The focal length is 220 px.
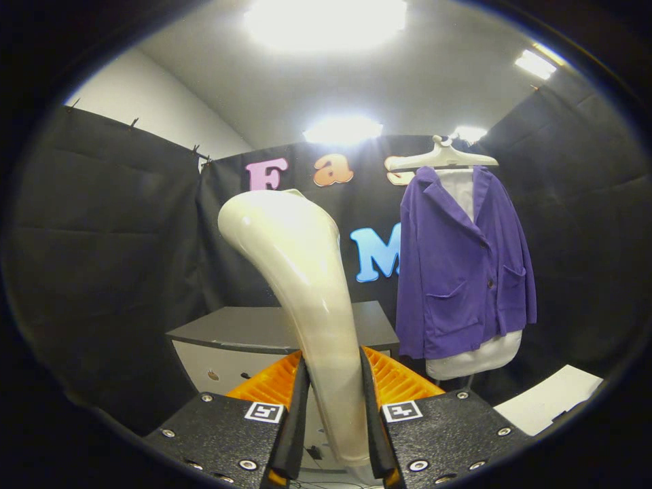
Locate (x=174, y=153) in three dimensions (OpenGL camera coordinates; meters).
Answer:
(-0.934, 0.651, -1.030)

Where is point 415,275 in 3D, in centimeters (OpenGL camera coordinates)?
(21.7, -8.4, -50.2)

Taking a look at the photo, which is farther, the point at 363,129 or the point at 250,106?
the point at 363,129

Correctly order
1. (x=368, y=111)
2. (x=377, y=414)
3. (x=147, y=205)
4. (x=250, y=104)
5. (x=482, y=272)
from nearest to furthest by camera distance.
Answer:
(x=377, y=414), (x=482, y=272), (x=147, y=205), (x=250, y=104), (x=368, y=111)

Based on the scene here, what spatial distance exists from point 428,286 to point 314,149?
3.648 ft

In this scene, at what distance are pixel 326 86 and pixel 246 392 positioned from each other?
7.230 feet

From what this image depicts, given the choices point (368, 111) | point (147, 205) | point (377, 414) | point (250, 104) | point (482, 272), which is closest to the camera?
point (377, 414)

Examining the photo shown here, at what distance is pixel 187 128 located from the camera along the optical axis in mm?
1278

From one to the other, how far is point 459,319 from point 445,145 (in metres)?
0.580

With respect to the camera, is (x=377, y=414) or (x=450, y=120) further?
(x=450, y=120)

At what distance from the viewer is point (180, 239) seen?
103.6cm

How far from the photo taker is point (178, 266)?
38.46 inches

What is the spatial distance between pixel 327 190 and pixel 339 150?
318mm

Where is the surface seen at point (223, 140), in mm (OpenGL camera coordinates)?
(-1005, 1178, -1794)

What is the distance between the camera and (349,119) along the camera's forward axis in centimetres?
212.6

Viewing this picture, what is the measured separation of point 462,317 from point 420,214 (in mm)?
318

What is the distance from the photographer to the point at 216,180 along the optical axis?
117.4 cm

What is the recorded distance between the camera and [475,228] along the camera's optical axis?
1.560ft

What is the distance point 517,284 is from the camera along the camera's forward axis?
16.88 inches

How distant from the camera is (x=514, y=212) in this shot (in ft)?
1.600

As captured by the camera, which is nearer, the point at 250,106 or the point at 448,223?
the point at 448,223

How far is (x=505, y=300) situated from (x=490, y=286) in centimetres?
7.6

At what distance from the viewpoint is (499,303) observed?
42.4 centimetres
